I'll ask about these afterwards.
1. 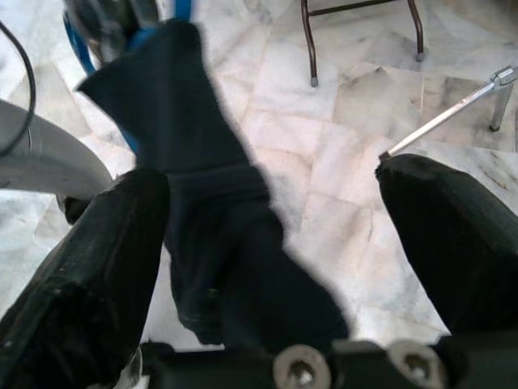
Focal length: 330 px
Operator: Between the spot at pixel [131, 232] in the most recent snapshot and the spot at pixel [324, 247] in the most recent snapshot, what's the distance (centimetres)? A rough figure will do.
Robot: 86 centimeters
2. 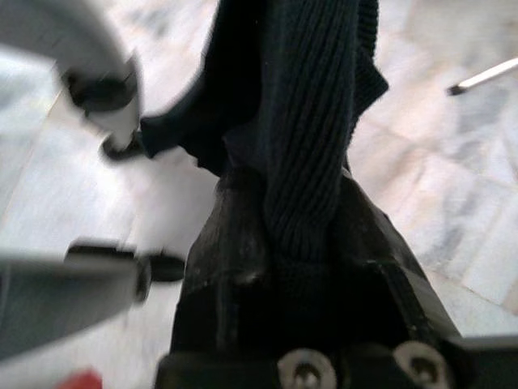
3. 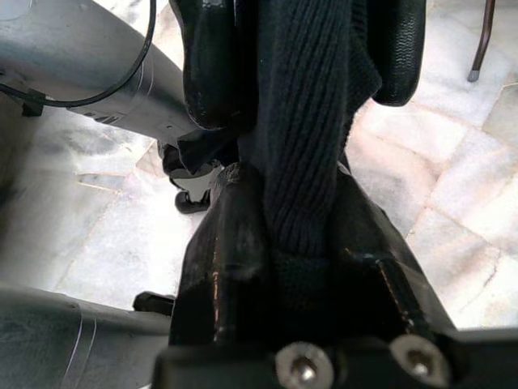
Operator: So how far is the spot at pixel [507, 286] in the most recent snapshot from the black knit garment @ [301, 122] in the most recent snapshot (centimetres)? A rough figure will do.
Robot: 88 centimeters
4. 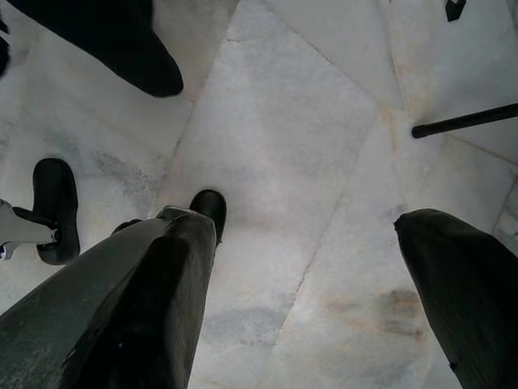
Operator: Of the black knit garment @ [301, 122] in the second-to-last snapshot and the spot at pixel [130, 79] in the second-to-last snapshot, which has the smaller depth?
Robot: The black knit garment @ [301, 122] in the second-to-last snapshot
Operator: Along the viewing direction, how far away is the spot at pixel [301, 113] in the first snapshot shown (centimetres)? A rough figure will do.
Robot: 106 centimeters
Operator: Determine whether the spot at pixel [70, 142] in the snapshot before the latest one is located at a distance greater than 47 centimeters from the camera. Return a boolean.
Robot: True
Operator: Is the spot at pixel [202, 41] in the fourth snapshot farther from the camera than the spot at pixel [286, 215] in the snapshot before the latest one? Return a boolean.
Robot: True
